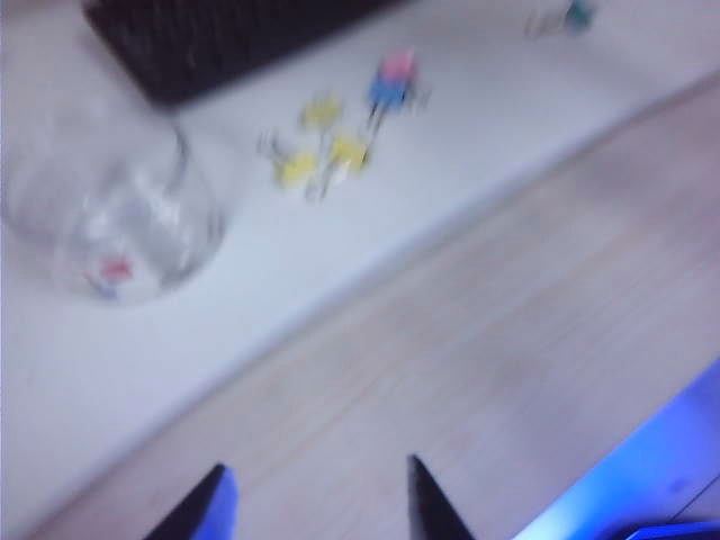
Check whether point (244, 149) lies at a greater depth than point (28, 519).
yes
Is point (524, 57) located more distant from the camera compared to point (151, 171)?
yes
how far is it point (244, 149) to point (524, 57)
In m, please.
Going straight from point (244, 149) to point (524, 57) covers 0.220 metres.
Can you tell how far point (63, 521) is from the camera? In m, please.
The camera is separated from point (63, 521) by 0.284 metres.
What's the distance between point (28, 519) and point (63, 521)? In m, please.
A string stretched from point (28, 519) to point (63, 521) would measure 0.055 metres.
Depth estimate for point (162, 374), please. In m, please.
Point (162, 374) has a depth from the camera of 0.267 metres.
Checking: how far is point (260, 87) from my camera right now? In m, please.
The image puts point (260, 87) at a depth of 0.389 metres.
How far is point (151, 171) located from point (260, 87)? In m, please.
Measured point to point, point (151, 171) and point (260, 87) are 0.116 metres apart.
